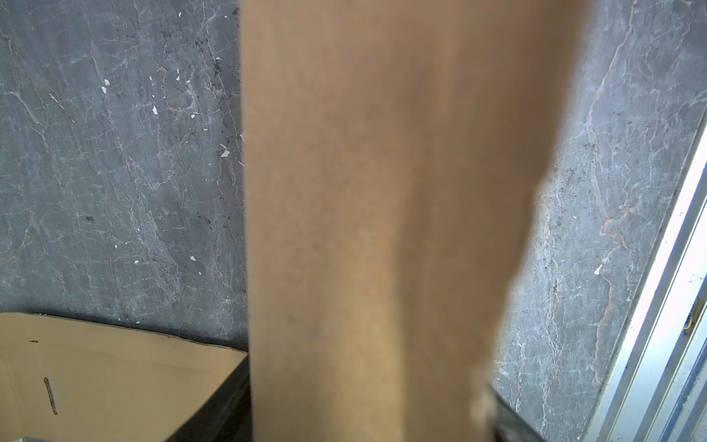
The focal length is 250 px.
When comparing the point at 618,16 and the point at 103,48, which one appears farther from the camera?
the point at 103,48

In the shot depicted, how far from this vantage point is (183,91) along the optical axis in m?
0.224

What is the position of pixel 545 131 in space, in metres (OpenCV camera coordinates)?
(0.150, -0.056, 0.193)

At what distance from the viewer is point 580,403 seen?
0.772 ft

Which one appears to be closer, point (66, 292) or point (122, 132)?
point (122, 132)

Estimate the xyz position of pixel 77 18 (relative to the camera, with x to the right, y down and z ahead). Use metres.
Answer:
(-0.249, -0.160, 0.223)

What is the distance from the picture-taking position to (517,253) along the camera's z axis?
21.4 cm

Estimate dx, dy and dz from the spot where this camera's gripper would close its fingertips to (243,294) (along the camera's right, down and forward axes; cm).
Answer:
(-11.4, 3.3, 16.5)

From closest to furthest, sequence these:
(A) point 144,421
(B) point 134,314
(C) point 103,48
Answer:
(C) point 103,48
(B) point 134,314
(A) point 144,421

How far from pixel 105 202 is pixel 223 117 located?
0.163m

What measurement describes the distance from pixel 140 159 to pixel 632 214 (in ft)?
1.432

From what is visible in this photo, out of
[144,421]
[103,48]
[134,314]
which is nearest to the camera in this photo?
[103,48]

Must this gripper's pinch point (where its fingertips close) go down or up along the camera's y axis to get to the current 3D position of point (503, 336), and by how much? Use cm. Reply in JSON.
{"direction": "down", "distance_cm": 6.0}

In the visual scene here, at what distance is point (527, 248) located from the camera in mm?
212

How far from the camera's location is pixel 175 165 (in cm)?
23.9

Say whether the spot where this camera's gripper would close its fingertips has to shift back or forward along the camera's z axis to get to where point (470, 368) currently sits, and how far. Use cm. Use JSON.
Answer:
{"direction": "forward", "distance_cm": 11.8}

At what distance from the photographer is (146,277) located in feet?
0.891

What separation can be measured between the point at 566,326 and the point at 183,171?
1.243ft

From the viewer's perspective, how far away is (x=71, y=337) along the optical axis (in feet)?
0.975

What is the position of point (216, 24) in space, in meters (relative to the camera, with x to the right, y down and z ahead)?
(-0.115, -0.145, 0.208)

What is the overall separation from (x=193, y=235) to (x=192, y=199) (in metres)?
0.035

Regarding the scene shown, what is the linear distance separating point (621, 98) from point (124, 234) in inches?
18.09

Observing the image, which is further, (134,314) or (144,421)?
(144,421)

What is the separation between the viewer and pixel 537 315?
22.3cm

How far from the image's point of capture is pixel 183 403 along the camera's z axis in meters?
0.302

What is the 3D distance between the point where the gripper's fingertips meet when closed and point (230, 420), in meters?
0.043

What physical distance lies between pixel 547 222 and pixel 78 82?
441 millimetres
